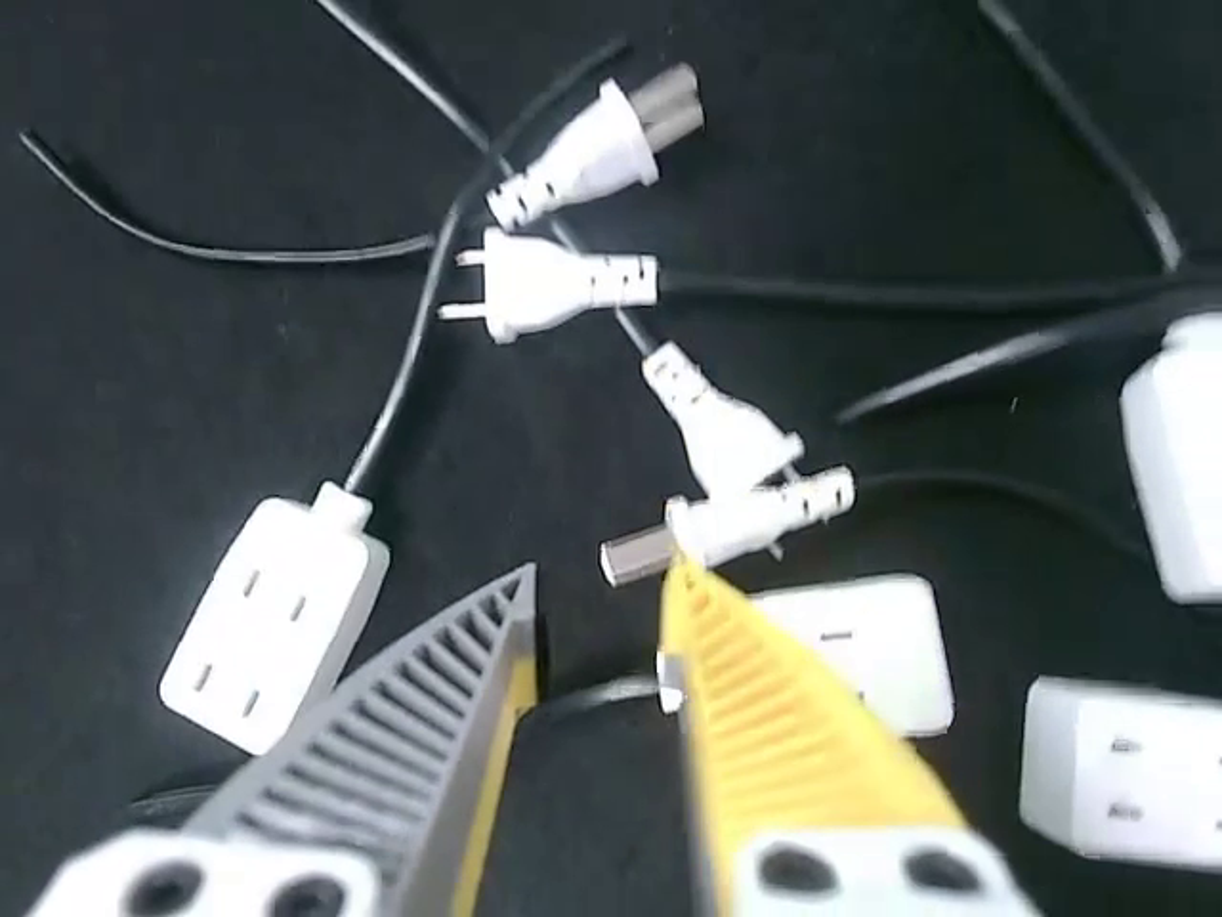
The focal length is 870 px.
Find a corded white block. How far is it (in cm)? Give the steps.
Pixel: (287, 606)
Endpoints: (218, 733), (345, 494)
Apparent span = sqrt((345 - 218)^2 + (733 - 494)^2) = 271 px
Physical span ≈ 5.6 cm
Distance = focal length * physical span / apparent span = 870 * 5.6 / 271 = 18.0 cm
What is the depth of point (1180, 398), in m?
0.175
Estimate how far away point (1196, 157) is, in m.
0.192
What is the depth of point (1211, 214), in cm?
19.0
